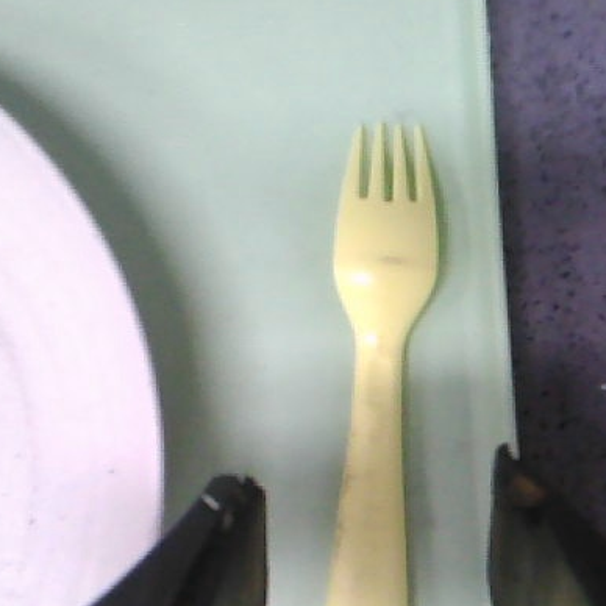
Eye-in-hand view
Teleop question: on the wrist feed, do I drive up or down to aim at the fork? up
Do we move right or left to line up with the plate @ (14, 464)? left
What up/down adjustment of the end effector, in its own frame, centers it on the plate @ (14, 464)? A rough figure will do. 28 mm down
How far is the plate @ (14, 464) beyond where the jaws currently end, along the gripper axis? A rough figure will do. 64 mm
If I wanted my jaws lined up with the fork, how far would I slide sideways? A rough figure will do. 3 mm right
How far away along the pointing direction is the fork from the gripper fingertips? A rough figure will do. 86 mm
